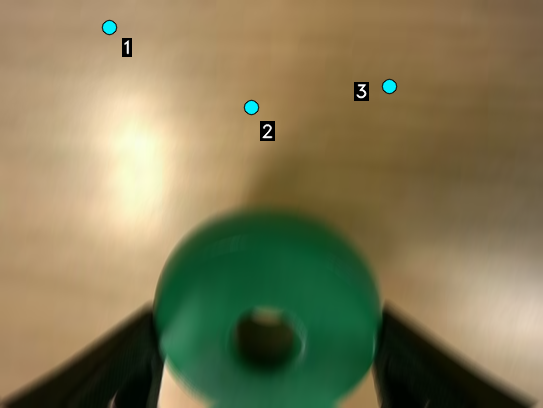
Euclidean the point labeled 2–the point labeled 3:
4.1 cm
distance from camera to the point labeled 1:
9.5 cm
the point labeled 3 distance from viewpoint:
9.5 cm
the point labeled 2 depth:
10.1 cm
